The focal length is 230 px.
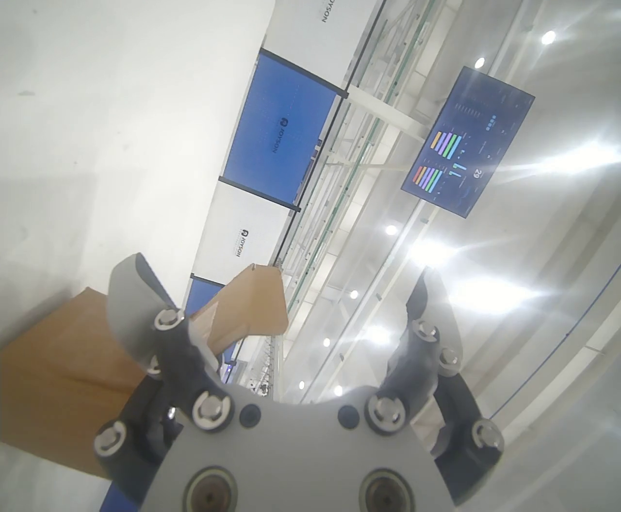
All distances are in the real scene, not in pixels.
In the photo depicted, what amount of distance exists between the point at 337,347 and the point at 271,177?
4.457 m

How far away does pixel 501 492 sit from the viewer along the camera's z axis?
450.4 cm

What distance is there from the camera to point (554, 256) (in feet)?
11.447

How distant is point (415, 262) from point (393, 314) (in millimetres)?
1373

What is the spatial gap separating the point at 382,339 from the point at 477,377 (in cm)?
209.2

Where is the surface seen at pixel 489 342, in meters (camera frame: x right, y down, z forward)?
(3.863, 1.771, 4.588)

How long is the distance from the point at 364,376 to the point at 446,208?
191.75 inches

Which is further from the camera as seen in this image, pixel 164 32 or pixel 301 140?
pixel 301 140

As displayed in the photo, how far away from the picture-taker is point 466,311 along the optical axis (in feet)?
15.583

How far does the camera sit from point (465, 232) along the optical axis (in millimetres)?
4492

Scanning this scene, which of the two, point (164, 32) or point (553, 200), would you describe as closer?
point (164, 32)

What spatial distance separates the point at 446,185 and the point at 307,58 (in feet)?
8.131

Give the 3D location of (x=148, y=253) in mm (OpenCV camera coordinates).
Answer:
(-196, -3, 292)

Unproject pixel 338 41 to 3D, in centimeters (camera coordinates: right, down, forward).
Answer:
(42.1, -245.2, 253.4)

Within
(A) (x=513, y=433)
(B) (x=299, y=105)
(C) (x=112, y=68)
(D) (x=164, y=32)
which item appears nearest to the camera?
(C) (x=112, y=68)

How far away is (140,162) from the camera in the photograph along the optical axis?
0.201 meters

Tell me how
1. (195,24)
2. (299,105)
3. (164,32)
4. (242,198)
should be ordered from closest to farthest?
(164,32)
(195,24)
(299,105)
(242,198)

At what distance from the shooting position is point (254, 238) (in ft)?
10.663

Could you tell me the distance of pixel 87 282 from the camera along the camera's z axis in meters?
0.183

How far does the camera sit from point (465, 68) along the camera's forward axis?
2873 millimetres

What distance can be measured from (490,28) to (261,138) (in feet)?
13.725

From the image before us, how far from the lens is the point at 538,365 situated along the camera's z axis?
3795mm

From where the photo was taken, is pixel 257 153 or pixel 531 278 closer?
pixel 257 153
